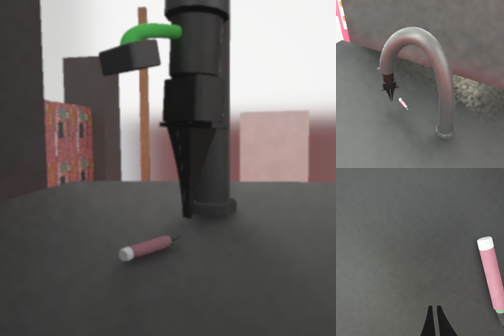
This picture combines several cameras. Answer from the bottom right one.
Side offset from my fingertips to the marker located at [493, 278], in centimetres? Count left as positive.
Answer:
-6
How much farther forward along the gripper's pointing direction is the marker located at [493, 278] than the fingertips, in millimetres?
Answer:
40
